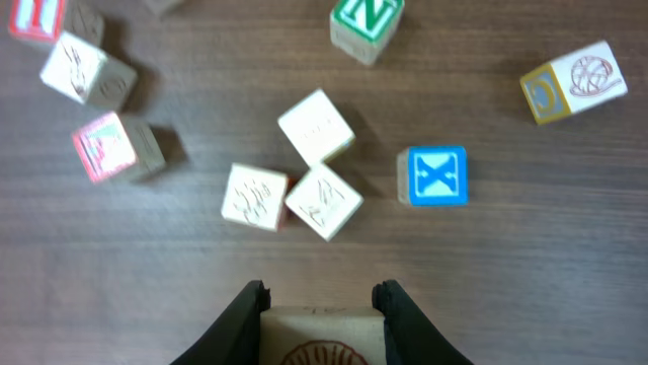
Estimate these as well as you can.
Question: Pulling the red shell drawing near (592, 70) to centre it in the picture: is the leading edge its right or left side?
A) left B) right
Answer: A

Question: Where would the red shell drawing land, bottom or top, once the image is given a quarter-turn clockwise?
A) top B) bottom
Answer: B

